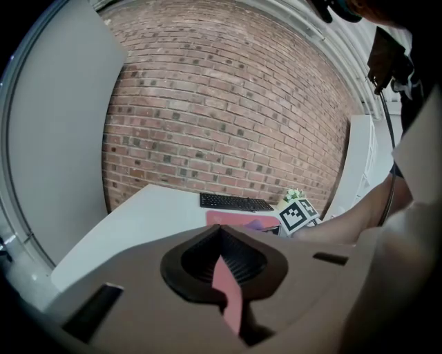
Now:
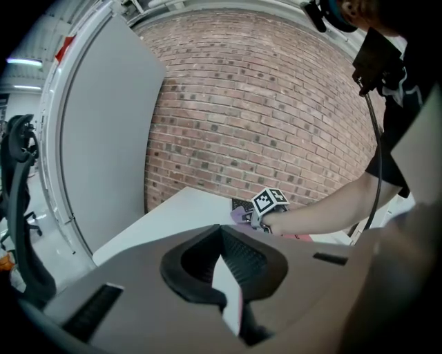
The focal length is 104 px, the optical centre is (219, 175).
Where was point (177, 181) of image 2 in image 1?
[138, 179]
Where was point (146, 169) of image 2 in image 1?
[103, 168]
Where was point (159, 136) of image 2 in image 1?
[116, 129]
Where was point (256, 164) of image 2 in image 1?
[223, 154]
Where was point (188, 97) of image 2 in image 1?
[149, 83]
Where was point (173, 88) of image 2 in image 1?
[133, 74]
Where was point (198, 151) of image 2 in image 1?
[158, 142]
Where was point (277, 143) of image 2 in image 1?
[244, 132]
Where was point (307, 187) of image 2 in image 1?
[277, 176]
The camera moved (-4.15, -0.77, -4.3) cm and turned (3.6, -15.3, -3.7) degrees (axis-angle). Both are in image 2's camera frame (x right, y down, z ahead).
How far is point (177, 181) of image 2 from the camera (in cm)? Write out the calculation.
Same point in image 1: (138, 179)
Lens distortion: too large to triangulate
Estimated depth ~ 68.7 cm
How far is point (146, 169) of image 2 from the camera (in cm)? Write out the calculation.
Same point in image 1: (103, 168)
Lens distortion: too large to triangulate
Estimated depth ~ 69.9 cm
